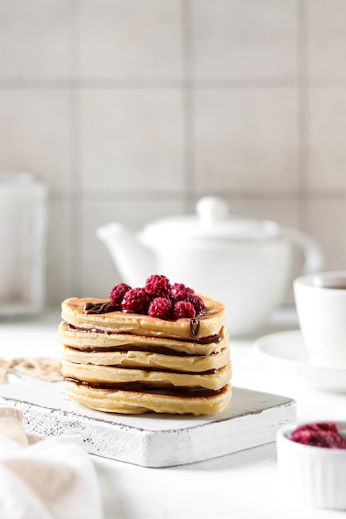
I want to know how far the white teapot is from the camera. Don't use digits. One hundred twenty-nine centimetres.
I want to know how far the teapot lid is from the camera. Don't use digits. One hundred thirty-two centimetres.
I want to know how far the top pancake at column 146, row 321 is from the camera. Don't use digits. Eighty-eight centimetres.
